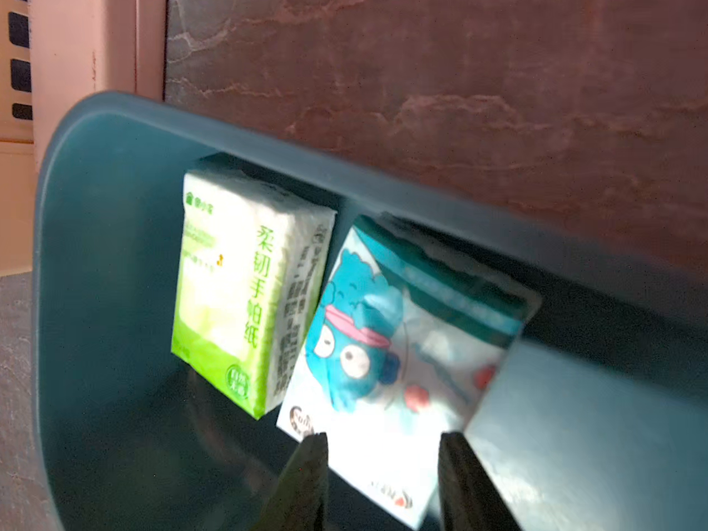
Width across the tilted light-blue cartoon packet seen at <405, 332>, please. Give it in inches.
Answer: 2.0 in
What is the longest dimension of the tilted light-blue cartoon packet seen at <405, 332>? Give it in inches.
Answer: 2.9 in
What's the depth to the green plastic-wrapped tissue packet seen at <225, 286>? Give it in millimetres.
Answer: 133 mm
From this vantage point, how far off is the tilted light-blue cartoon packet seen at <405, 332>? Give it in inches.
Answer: 4.0 in
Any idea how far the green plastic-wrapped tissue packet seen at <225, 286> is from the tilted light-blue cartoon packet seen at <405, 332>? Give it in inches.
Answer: 2.7 in
